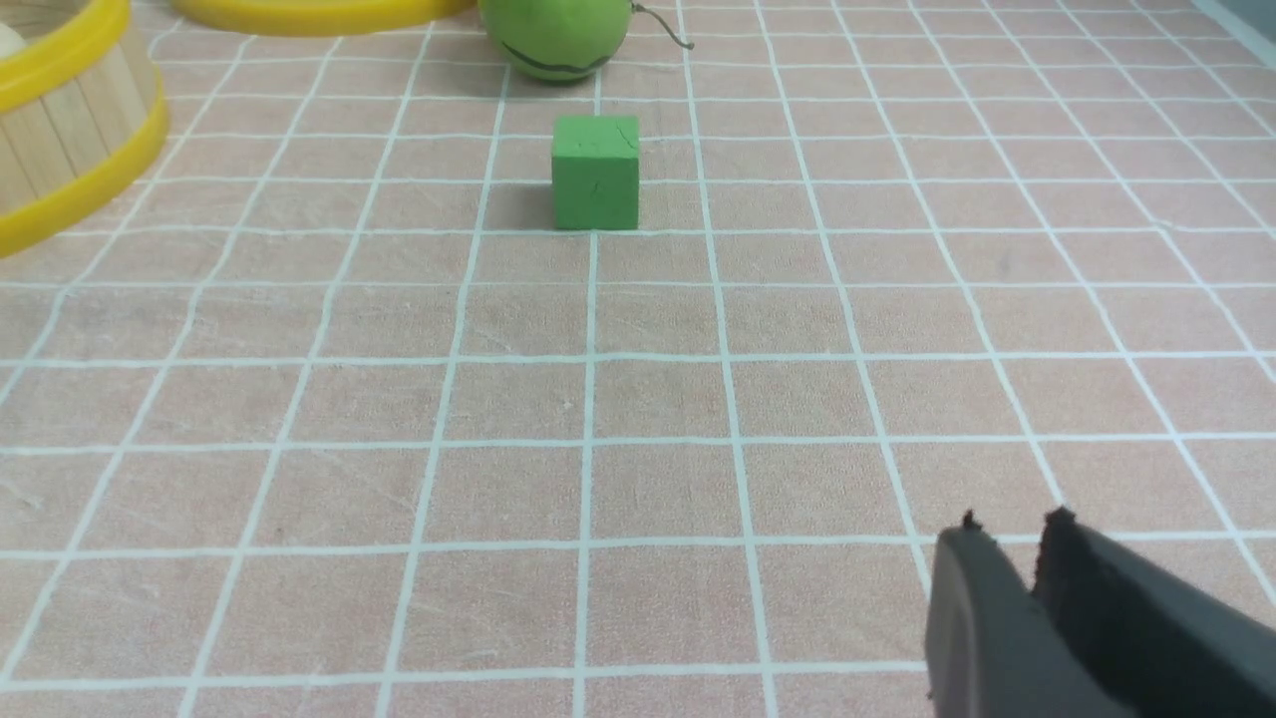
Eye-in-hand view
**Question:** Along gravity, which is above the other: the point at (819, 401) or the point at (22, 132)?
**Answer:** the point at (22, 132)

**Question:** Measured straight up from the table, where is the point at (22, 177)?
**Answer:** about 27 mm

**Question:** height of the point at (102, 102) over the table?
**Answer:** about 37 mm

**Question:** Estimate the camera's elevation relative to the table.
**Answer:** about 216 mm

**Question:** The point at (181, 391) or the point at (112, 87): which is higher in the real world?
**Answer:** the point at (112, 87)

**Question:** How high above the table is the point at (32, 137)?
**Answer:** about 39 mm

